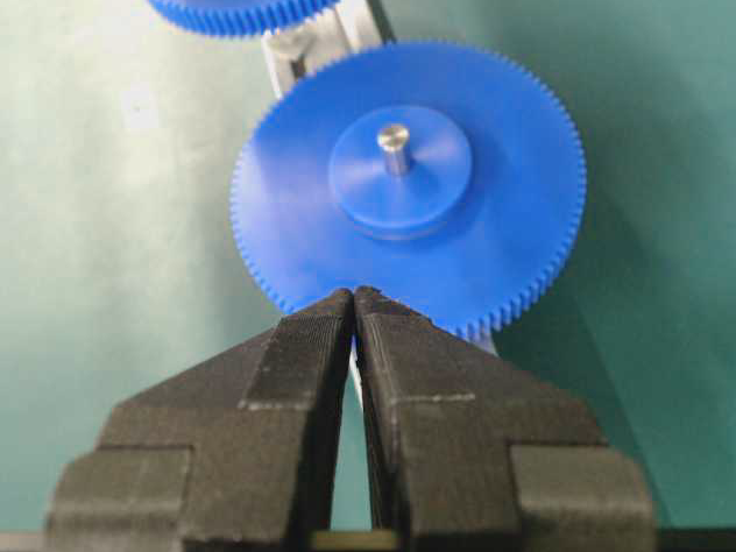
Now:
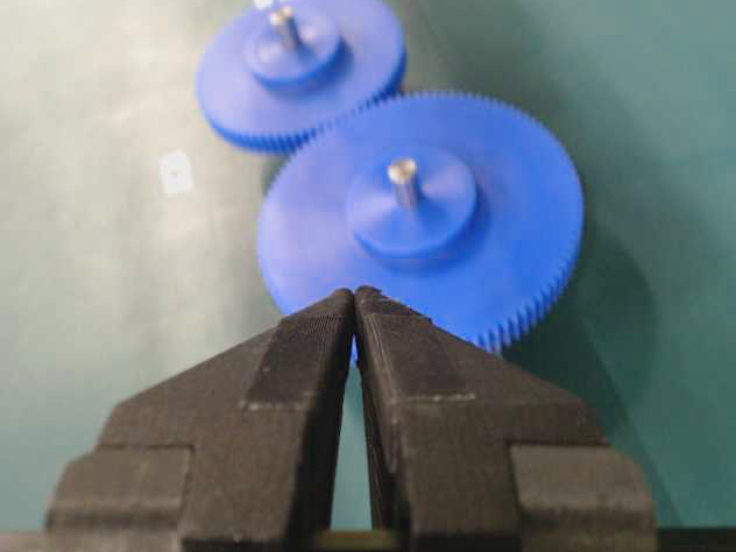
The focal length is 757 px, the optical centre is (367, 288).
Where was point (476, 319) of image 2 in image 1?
[467, 307]
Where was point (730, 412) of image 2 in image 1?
[723, 405]
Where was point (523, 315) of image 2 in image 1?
[516, 302]
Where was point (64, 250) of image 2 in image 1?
[16, 191]
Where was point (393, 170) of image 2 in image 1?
[382, 138]
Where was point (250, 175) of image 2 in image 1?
[222, 114]
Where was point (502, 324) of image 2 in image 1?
[494, 312]
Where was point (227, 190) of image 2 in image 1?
[196, 131]
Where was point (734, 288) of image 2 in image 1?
[735, 270]
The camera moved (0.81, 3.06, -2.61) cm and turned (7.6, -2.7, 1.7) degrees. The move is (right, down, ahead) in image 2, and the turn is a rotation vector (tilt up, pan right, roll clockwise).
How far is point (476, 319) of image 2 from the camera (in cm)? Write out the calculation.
Same point in image 1: (467, 307)
Lens distortion: small
Without the rotation = (467, 307) rotated by (-7.6, 2.7, -1.7) degrees = (507, 405)
Shift in y = 405 - 319 = 86 px
Pixels from centre = 405 - 288 = 117 px
Depth = (focal length * move down - pixels from centre * move ahead) / shift = (757 * 3.06 - 117 * (-2.61)) / 86 = (2316.42 - (-305.37)) / 86 = 2621.79 / 86 = 30.5 cm
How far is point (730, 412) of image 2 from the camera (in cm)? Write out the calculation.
Same point in image 1: (723, 405)
Lens distortion: small
Without the rotation = (723, 405) rotated by (-7.6, 2.7, -1.7) degrees = (784, 503)
Shift in y = 503 - 412 = 91 px
Pixels from centre = 503 - 288 = 215 px
Depth = (focal length * move down - pixels from centre * move ahead) / shift = (757 * 3.06 - 215 * (-2.61)) / 91 = (2316.42 - (-561.15)) / 91 = 2877.57 / 91 = 31.6 cm
